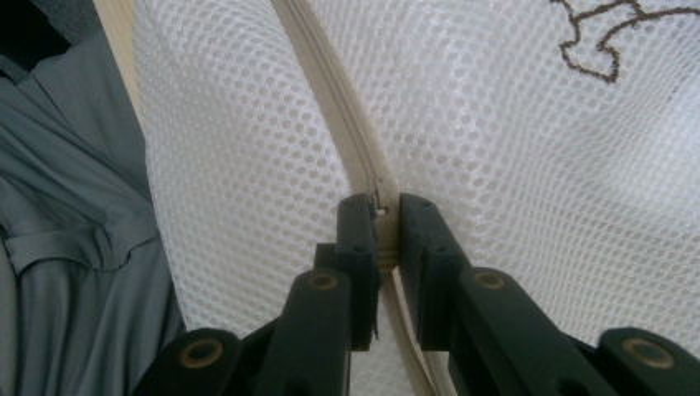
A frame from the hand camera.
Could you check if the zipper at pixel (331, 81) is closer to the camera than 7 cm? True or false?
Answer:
false
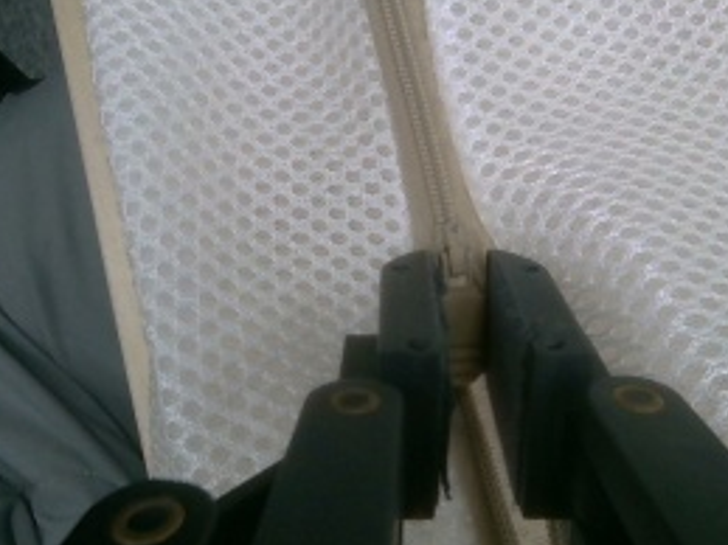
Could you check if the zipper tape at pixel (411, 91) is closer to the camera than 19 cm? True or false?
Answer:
true
